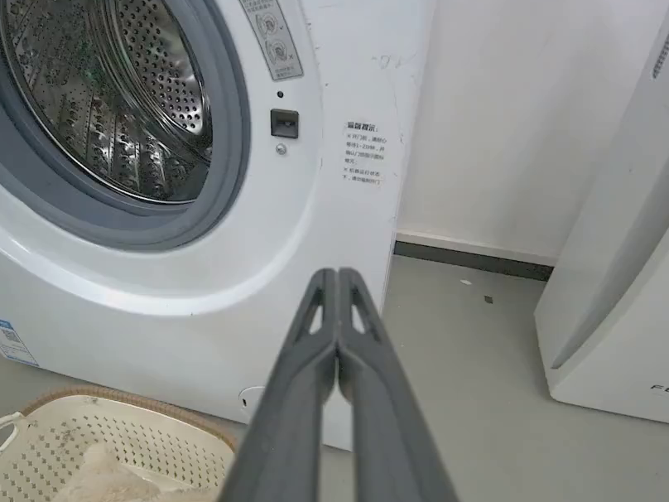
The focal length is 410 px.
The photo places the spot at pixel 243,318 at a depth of 44.7 cm.
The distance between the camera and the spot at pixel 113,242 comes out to 45.7 cm.
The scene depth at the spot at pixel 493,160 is 80.5 cm.
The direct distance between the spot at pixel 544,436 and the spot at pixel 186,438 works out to 53.6 cm.
